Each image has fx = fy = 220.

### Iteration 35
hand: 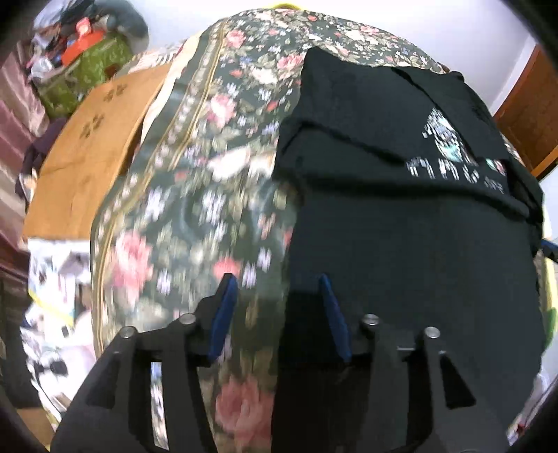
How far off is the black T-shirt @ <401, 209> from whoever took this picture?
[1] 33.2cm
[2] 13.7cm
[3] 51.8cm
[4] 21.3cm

[2]

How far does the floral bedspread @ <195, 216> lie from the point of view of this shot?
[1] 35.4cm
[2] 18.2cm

[2]

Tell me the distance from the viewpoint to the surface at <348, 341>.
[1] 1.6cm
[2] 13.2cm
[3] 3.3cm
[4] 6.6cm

[4]

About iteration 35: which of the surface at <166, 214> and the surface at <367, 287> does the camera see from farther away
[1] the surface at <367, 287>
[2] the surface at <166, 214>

[2]


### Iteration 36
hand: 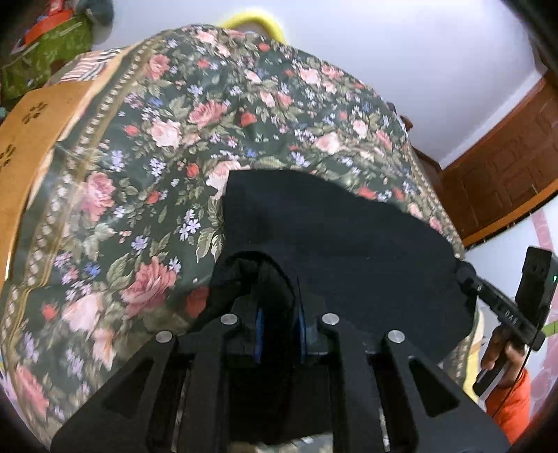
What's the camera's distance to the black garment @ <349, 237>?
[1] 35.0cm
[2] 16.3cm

[2]

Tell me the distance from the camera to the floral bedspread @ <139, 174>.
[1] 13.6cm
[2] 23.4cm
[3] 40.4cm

[2]

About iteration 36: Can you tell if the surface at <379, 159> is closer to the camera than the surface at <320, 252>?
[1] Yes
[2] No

[2]

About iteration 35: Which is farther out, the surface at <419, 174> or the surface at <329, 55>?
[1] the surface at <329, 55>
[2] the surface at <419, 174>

[1]

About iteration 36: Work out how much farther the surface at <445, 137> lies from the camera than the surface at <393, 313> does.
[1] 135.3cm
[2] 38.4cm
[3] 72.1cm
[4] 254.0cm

[1]

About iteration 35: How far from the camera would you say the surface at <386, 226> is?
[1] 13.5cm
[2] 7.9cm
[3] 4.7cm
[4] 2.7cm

[1]

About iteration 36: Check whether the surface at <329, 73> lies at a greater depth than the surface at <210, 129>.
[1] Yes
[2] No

[1]

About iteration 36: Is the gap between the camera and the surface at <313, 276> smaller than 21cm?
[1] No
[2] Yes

[2]

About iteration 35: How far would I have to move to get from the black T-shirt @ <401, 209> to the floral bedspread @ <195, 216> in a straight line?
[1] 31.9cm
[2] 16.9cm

[2]

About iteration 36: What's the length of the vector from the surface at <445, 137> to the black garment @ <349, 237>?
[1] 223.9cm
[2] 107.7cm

[1]

